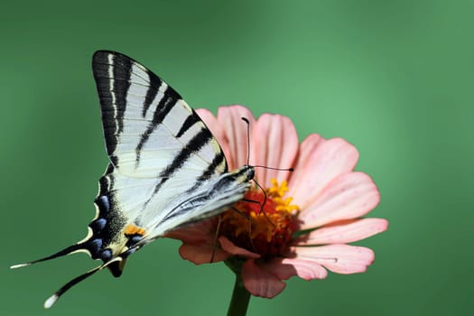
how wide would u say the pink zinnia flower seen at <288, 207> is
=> About 5.6 cm.
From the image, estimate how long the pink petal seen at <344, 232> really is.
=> Roughly 2.2 cm.
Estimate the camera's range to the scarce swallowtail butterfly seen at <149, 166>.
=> About 24.6 cm from the camera.
